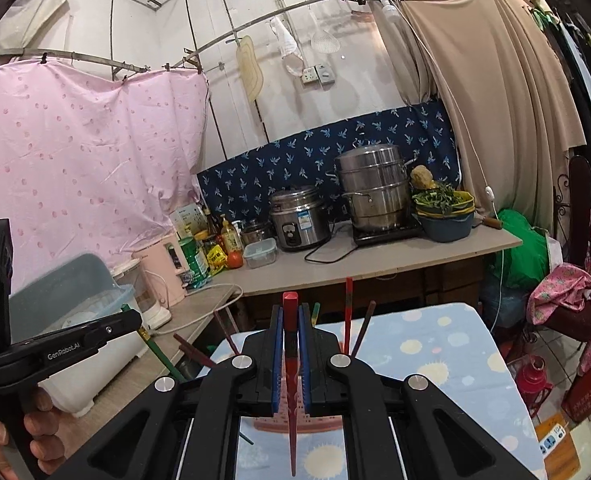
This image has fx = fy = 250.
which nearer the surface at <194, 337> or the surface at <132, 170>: surface at <194, 337>
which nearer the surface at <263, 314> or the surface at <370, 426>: surface at <370, 426>
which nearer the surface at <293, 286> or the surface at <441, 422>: surface at <441, 422>
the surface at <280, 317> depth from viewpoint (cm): 10.6
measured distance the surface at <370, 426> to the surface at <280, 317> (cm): 6.6
